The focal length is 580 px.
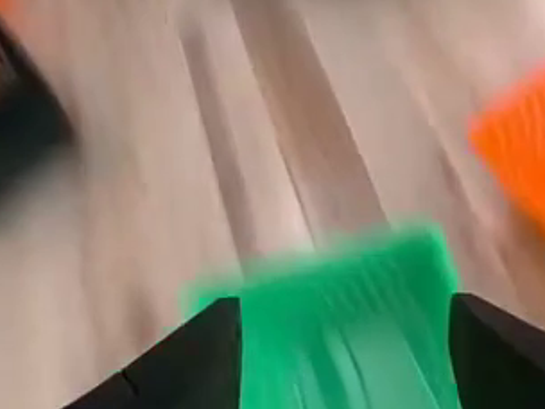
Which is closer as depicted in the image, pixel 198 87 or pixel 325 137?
pixel 325 137

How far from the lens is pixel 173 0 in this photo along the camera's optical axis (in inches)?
18.60

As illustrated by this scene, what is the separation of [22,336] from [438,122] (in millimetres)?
291

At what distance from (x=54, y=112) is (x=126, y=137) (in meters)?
0.070

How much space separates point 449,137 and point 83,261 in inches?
9.59

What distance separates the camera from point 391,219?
1.063ft

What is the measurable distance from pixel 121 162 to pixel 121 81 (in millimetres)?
76

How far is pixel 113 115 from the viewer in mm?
436

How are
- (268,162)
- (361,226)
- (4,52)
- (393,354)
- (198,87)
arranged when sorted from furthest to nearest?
(4,52), (198,87), (268,162), (361,226), (393,354)

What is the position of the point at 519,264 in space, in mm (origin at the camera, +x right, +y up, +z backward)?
(126, -31, -289)

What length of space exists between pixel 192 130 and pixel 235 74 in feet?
0.167

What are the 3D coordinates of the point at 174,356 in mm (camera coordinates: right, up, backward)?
(-13, -20, -77)

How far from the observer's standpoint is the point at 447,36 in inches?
14.47

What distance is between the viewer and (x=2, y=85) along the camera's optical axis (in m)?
0.471

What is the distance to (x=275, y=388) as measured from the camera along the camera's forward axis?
0.985 ft

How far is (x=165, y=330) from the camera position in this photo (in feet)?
1.115

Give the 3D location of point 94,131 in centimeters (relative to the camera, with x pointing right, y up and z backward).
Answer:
(-13.2, 5.4, -43.5)

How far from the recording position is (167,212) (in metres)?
0.378

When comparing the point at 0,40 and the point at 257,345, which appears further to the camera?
the point at 0,40

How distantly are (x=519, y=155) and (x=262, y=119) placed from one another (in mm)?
165

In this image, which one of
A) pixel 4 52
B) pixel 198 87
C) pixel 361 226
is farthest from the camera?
pixel 4 52

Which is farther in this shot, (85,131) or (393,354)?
(85,131)

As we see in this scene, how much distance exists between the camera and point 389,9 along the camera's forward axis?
393mm
